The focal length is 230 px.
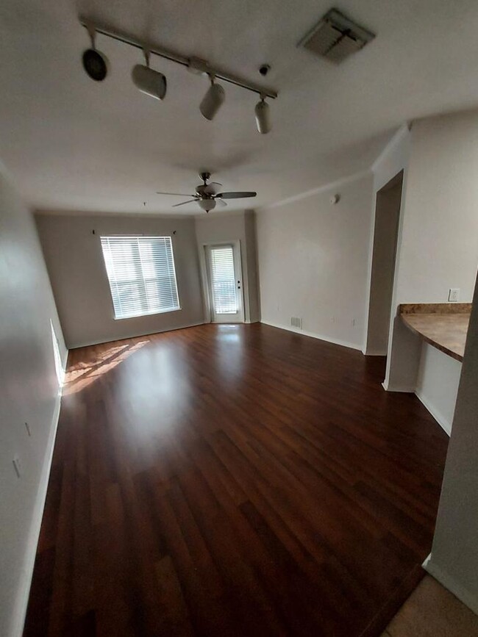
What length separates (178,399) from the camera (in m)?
2.69

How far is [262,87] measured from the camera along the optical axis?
1.52 metres

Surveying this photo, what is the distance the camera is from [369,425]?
2082 mm

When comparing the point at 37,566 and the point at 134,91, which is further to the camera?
the point at 134,91

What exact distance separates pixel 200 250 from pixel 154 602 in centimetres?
547

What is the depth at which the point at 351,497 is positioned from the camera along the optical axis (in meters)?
1.46

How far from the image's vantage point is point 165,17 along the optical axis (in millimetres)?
1057

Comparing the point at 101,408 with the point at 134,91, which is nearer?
the point at 134,91

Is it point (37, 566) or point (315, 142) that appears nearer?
point (37, 566)

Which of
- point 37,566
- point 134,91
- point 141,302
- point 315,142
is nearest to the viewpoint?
point 37,566

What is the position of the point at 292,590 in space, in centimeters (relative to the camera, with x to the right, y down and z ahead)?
(24, 123, 106)

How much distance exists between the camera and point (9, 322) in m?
1.70

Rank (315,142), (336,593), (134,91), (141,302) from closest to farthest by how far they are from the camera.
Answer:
(336,593) → (134,91) → (315,142) → (141,302)

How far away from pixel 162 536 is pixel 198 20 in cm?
264

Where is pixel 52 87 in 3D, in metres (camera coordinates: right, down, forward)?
(-1.12, -1.39, 1.40)

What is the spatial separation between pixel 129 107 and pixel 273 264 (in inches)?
150

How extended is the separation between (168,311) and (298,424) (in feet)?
13.9

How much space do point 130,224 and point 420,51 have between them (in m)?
4.83

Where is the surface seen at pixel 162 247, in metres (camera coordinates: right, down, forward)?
(-1.74, -1.61, 5.30)

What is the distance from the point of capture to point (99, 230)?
461 cm

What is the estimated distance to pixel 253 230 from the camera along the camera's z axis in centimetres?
537

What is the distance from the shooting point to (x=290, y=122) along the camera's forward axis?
6.30ft

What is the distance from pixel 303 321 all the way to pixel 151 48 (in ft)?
13.7
